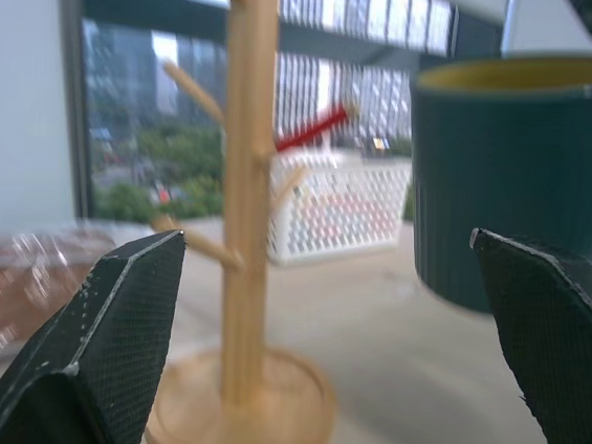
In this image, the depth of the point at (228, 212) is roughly 24.2cm.
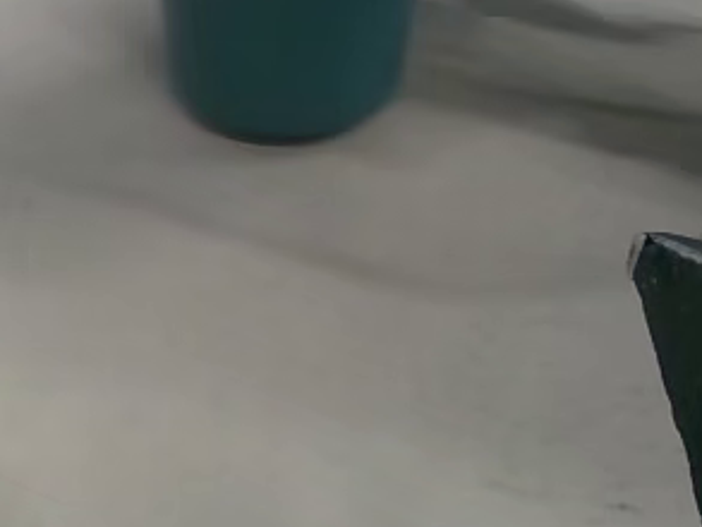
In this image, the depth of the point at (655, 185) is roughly 26.1cm.
